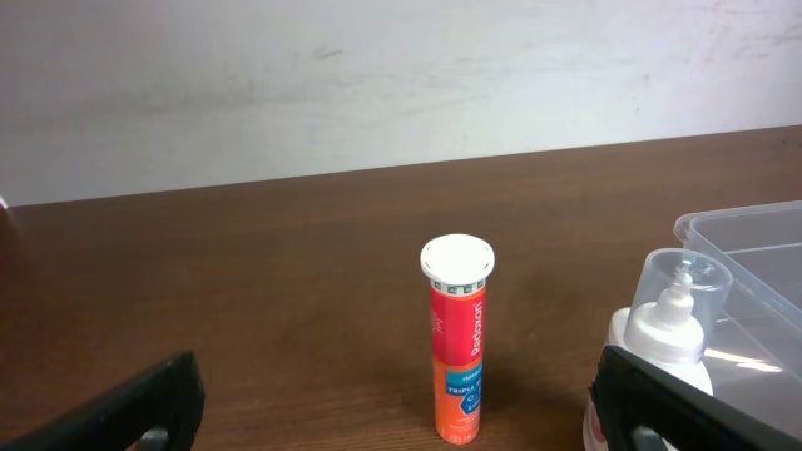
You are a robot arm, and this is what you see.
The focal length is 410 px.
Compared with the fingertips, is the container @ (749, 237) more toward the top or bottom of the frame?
top
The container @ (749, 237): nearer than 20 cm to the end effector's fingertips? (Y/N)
N
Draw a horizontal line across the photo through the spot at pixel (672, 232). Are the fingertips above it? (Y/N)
N
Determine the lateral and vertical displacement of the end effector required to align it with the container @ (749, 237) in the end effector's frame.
23.1 cm to the right, 5.2 cm down
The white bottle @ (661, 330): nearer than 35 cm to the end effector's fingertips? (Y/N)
Y
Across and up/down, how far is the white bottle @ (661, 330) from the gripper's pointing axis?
12.0 cm to the right, 5.3 cm down
